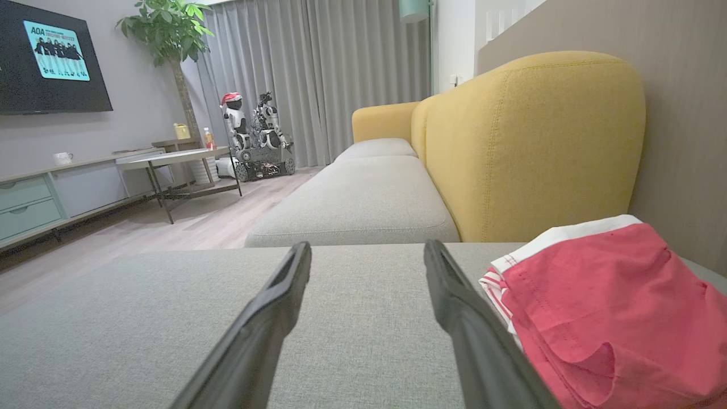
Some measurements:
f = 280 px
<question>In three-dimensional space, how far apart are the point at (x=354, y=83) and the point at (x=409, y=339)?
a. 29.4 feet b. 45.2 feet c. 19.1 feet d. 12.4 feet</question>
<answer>d</answer>
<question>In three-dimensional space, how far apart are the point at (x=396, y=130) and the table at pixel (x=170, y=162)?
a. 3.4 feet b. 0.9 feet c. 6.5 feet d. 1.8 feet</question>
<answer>c</answer>
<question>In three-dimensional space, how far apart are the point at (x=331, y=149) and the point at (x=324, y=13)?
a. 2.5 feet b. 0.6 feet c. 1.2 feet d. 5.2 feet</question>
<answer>d</answer>
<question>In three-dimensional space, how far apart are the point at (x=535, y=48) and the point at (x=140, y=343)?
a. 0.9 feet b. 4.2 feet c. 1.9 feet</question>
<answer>b</answer>
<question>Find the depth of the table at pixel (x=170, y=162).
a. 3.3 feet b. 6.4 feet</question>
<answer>b</answer>
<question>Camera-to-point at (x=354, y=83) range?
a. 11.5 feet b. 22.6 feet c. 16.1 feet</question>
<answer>a</answer>
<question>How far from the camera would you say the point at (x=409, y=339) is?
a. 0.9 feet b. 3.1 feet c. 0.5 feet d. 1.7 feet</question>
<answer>a</answer>
